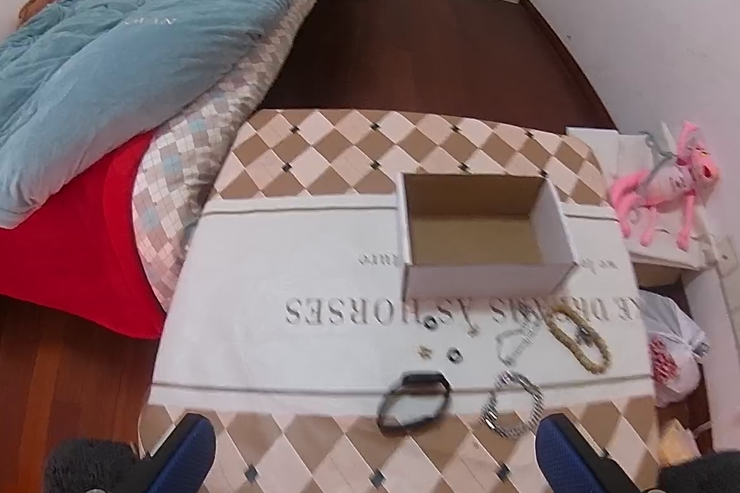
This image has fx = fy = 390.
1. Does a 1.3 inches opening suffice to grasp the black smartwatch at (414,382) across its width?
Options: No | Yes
No
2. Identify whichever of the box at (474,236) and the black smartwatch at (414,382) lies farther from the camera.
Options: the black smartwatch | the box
the box
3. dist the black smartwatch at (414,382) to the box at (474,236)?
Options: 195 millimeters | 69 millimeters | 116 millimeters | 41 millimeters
195 millimeters
